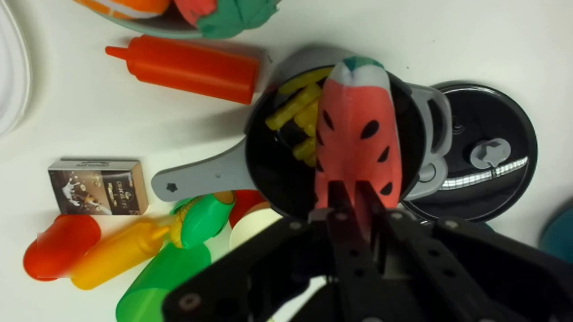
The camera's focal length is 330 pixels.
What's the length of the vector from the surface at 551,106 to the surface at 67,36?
about 40 cm
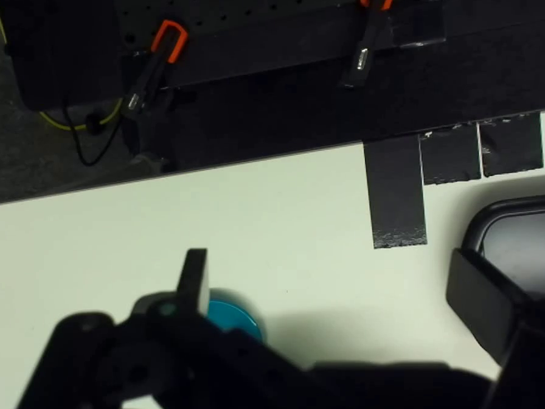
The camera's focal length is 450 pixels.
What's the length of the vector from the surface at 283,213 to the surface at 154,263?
about 15 cm
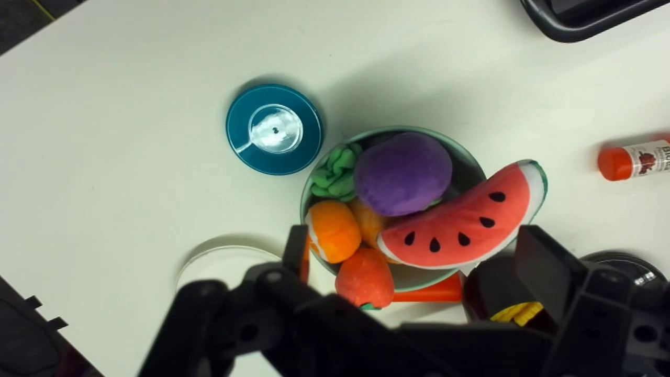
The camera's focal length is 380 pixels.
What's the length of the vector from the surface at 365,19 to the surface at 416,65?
about 6 cm
